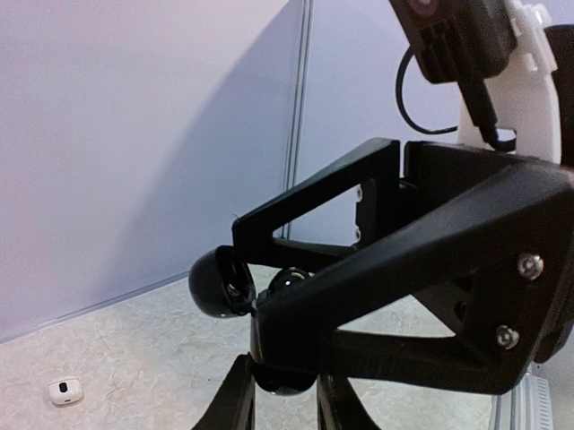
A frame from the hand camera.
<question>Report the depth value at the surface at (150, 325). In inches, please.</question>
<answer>Looks like 20.2 inches.</answer>
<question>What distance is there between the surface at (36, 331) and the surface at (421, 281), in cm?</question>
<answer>Somewhere around 64.5 centimetres.</answer>
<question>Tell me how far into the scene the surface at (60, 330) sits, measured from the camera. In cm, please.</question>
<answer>I'd estimate 43.6 centimetres.</answer>
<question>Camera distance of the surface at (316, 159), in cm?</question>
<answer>I'd say 99.3 centimetres.</answer>
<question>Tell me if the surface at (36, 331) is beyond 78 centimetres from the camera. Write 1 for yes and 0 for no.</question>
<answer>0</answer>
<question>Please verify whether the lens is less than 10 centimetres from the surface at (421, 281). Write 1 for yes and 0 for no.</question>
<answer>1</answer>
